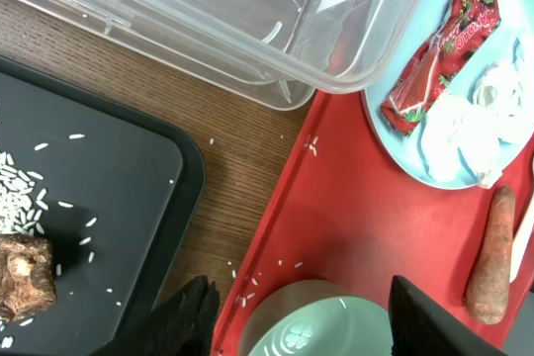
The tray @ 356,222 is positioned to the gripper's right.
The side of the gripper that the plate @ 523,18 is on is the right.
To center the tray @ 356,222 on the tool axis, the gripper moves 4.1 centimeters right and 6.6 centimeters down.
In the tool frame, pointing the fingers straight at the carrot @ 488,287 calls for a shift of 16.6 centimeters right and 14.0 centimeters down.
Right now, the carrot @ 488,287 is 26.0 centimeters from the gripper tips.
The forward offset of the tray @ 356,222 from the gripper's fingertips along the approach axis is 13.7 centimeters.
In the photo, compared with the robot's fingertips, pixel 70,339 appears lower.
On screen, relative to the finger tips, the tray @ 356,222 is higher.
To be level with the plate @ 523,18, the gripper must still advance 21.0 centimeters.
